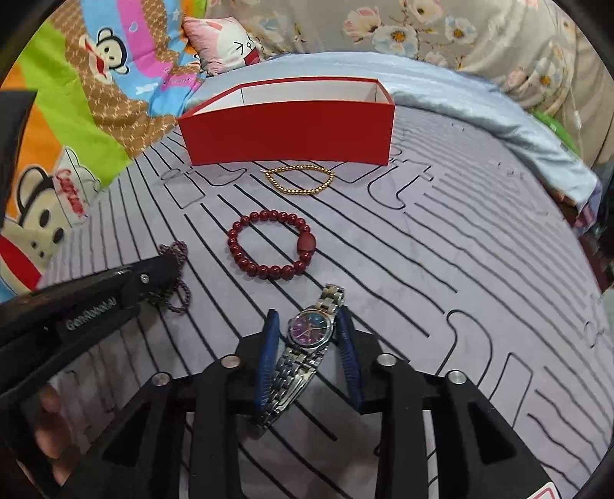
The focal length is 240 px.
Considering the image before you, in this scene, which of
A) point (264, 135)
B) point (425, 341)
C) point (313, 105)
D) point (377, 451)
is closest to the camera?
point (377, 451)

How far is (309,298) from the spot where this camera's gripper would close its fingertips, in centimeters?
1.5

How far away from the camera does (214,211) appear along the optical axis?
0.629 feet

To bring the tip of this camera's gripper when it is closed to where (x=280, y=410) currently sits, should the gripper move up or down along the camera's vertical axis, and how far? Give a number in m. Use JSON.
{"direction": "down", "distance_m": 0.033}

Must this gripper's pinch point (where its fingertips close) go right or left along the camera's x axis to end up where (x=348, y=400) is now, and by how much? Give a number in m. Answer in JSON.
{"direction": "right", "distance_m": 0.018}

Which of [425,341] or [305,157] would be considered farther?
[305,157]

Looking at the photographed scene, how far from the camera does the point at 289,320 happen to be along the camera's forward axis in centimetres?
12.9

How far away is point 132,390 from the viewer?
3.85 inches

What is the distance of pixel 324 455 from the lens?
0.080m

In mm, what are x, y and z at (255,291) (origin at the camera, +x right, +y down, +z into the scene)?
(-32, 20, 142)

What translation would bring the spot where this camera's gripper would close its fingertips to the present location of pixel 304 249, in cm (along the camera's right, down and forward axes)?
(-0.4, -4.2, 2.4)

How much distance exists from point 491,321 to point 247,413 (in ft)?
0.473

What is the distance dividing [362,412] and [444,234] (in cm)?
14.5

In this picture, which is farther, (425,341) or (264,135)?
(264,135)

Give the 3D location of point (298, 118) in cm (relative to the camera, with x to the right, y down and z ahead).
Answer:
(-0.9, -12.9, 19.2)

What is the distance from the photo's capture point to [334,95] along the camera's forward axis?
1.020 feet

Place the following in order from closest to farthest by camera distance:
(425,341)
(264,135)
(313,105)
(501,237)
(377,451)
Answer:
(377,451) < (425,341) < (501,237) < (313,105) < (264,135)

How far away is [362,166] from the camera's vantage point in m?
0.220

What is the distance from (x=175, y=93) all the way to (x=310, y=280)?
60.3 cm

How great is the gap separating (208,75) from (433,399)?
1.099m

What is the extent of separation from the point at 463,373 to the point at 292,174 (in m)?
0.205

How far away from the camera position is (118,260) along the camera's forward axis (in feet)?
0.545

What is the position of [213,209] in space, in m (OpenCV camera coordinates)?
(-0.083, -0.043, 0.194)

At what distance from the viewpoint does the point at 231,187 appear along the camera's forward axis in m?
0.212

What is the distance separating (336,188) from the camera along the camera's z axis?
0.199 m

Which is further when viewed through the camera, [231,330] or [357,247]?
[357,247]

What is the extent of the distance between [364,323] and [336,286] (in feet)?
0.088
